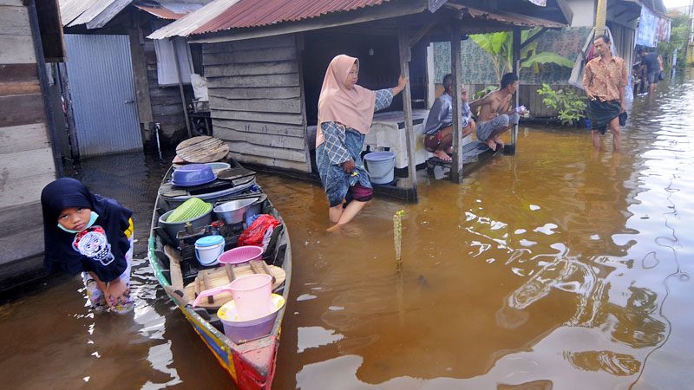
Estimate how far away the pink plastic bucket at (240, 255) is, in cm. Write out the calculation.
Endpoints: (218, 259), (263, 250)
Real span ~ 41.0 cm
Span in the image = sqrt((263 - 218)**2 + (259 - 250)**2) = 46 px
Focal length ~ 450 px
Depth = focal length * real span / span in the image = 450 * 41.0 / 46 = 401.1 cm
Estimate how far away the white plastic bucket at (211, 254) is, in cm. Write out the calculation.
Endpoints: (195, 250), (224, 250)
Real span ~ 26.3 cm
Span in the image = 224 - 195 = 29 px
Depth = focal length * real span / span in the image = 450 * 26.3 / 29 = 408.1 cm
